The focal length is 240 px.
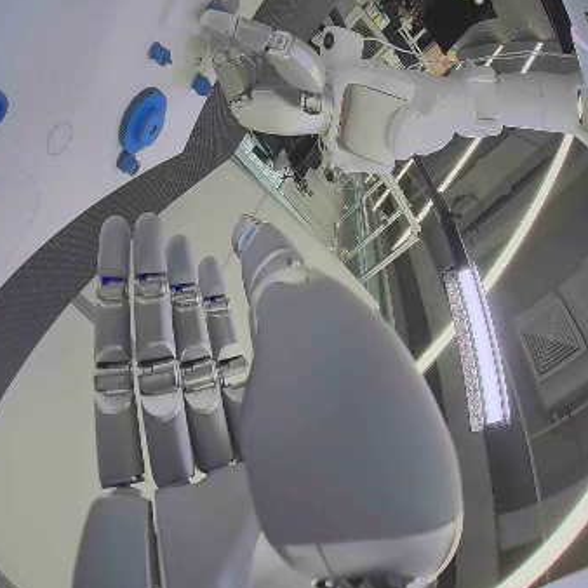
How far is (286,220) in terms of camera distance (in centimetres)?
126.8

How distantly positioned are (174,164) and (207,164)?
0.219 meters

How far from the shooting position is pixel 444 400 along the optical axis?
2204 millimetres

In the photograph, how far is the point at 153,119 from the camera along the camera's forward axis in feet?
0.642

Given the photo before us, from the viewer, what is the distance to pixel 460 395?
204.4cm

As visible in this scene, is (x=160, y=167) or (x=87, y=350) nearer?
(x=160, y=167)

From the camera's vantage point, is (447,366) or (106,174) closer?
(106,174)

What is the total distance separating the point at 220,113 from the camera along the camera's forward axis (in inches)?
16.07

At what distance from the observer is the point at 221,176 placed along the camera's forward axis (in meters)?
1.127

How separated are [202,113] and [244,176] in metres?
0.939

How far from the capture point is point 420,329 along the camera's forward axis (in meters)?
2.673

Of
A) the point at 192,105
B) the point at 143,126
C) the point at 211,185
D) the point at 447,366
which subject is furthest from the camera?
the point at 447,366

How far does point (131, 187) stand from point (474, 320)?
80.9 cm

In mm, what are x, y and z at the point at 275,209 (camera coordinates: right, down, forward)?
(-96, -369, 1260)

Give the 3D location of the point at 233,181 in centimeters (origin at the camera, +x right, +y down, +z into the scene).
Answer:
(-30.9, -47.9, 117.6)

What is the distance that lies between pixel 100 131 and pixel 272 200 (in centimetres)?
113.9

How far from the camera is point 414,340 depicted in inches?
105.33
